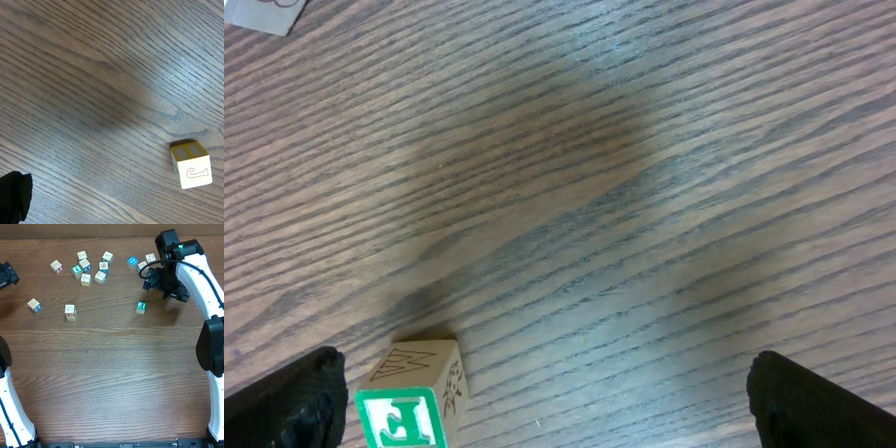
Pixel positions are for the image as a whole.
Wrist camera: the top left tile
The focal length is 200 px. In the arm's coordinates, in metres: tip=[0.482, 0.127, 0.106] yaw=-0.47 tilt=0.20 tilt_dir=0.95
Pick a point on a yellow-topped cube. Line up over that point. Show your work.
Yellow-topped cube: pixel (191, 163)
Going straight down, the gripper lands at: (120, 118)
Gap right in the picture ≈ 0.063 m
Gap up in the picture ≈ -0.033 m
Picture right, in the arm's axes = (cos(yaw), sin(yaw)) = (cos(-0.47), sin(-0.47)) = (0.892, -0.453)
Picture up, in the arm's axes = (-sin(yaw), cos(yaw)) = (0.453, 0.892)
Move = gap right · picture right + gap up · picture up = 0.063 · (0.892, -0.453) + (-0.033) · (0.453, 0.892) = (0.041, -0.058) m
Goal = tip + move = (0.482, 0.127) + (0.041, -0.058) = (0.523, 0.069) m
Length of the move = √(0.041² + (-0.058)²) = 0.071 m
Lined up before the move (within 0.02 m)? 0.071 ≥ 0.02, so no
